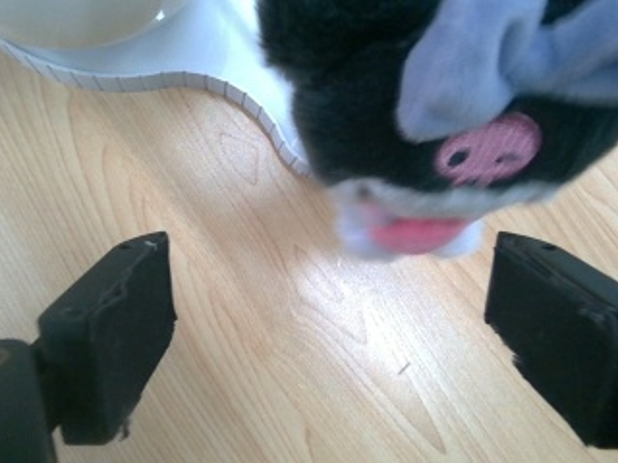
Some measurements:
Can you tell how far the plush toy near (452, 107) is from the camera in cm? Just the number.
7
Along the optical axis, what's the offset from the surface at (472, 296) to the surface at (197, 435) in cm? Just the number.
-3
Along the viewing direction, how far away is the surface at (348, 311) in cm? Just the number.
22
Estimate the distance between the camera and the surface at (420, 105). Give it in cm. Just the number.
8
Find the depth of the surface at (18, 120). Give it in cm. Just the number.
19
